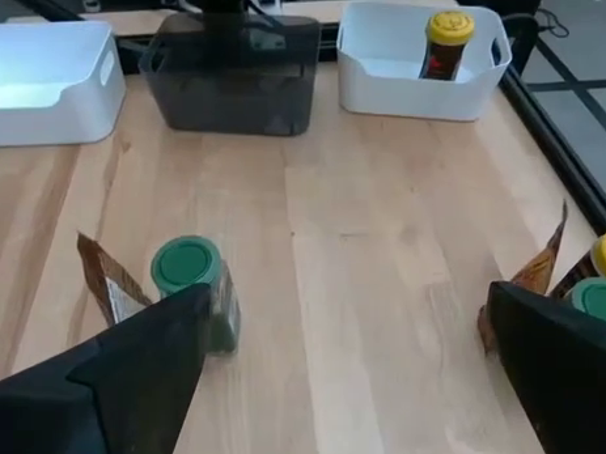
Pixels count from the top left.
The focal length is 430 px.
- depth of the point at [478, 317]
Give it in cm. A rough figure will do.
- 36 cm
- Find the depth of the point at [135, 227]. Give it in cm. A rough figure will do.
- 43 cm
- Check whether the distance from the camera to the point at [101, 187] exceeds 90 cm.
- No
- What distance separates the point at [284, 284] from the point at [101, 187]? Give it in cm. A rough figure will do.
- 23 cm
